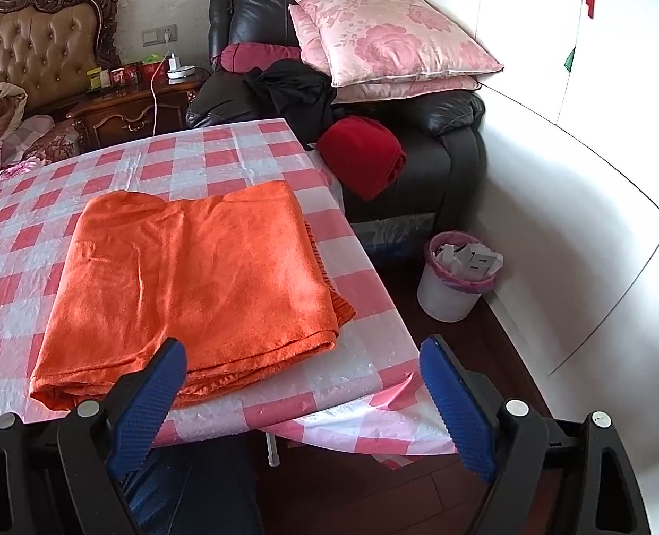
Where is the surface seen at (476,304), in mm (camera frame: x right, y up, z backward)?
(532, -136, -1097)

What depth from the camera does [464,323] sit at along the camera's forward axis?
104.5 cm

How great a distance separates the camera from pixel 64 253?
325 millimetres

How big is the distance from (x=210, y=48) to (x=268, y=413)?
1.393 metres

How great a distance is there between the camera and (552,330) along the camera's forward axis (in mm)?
785

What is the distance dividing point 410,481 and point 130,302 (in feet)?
2.629

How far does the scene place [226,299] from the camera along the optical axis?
27.1 cm

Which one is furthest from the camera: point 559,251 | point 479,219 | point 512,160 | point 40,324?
point 479,219

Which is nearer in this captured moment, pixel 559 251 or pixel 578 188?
pixel 578 188

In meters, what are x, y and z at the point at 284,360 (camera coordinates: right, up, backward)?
(-0.031, -0.066, -0.225)

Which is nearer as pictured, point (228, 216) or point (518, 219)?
point (228, 216)

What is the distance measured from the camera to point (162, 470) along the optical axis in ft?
0.827

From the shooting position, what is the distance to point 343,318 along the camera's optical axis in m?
0.260

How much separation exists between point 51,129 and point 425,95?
160.8 cm

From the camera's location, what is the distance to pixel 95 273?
0.267 meters

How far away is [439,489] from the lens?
27.06 inches

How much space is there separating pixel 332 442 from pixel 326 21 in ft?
3.296

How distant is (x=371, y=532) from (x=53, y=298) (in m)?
0.818

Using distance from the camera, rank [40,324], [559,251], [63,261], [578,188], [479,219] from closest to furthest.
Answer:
[40,324], [63,261], [578,188], [559,251], [479,219]

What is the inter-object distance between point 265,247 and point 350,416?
177 millimetres

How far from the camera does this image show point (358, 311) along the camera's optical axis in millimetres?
308

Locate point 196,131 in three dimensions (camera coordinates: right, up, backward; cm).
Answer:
(-26.8, 27.7, -58.6)
